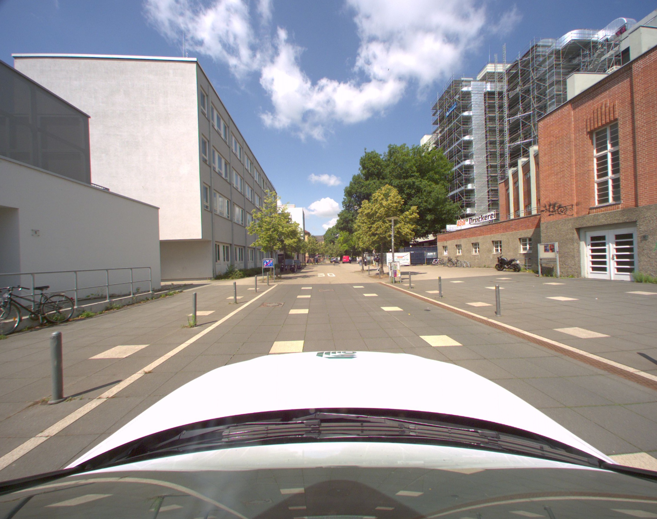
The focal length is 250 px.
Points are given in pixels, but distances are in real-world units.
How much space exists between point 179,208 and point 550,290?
21.6 m

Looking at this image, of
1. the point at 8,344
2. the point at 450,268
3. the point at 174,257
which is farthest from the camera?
the point at 450,268

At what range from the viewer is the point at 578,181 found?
12381mm

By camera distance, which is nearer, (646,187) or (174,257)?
(646,187)

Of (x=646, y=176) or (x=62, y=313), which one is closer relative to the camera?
(x=62, y=313)

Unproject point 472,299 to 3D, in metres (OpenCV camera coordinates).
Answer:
(4.81, 1.42, 8.48)

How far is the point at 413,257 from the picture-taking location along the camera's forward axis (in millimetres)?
34936

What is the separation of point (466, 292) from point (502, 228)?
14.9 meters

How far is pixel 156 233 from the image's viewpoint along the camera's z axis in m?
13.2

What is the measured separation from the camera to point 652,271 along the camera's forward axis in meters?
9.65

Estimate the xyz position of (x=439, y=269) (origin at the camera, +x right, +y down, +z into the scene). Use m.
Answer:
(10.50, 1.11, 24.25)

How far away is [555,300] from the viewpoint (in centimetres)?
765

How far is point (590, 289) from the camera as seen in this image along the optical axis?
9.14 metres

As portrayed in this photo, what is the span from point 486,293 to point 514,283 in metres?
3.57

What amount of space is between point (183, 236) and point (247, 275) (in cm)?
591

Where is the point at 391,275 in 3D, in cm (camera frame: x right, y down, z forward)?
(353, 103, 1476)

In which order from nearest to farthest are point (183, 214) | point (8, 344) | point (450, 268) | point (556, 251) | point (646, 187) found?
point (8, 344), point (646, 187), point (556, 251), point (183, 214), point (450, 268)

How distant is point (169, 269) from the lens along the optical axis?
19.3 m

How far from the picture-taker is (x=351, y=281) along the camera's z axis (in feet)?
54.6

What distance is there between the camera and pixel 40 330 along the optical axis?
17.8ft

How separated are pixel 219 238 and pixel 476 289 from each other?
19326mm

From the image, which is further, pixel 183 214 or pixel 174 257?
pixel 174 257

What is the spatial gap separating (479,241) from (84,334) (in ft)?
90.3
